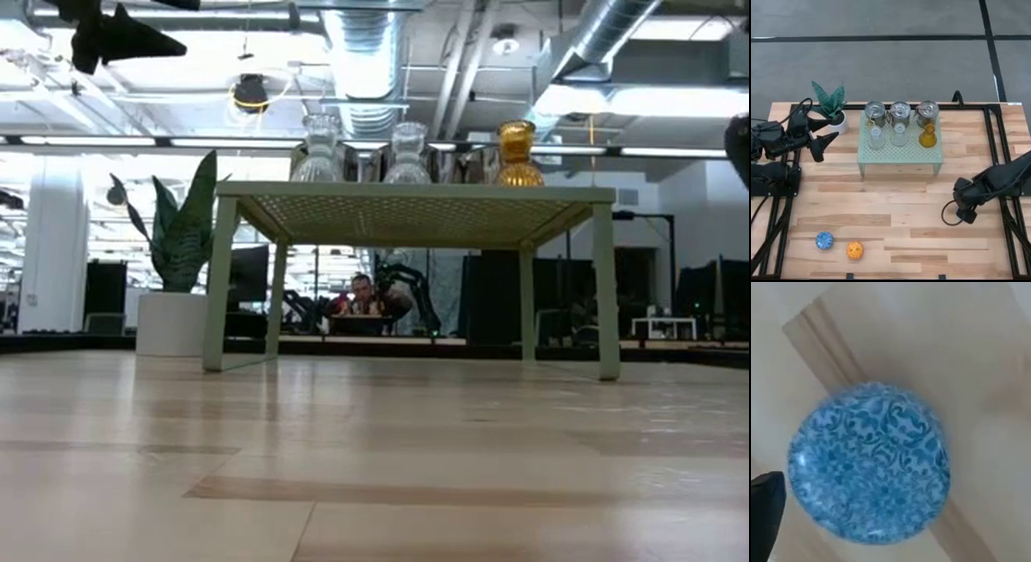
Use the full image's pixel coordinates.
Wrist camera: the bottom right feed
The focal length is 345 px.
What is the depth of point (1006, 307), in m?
0.137
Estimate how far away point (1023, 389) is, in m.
0.148
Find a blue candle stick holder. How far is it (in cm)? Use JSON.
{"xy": [867, 462], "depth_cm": 12.3}
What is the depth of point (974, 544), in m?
0.181
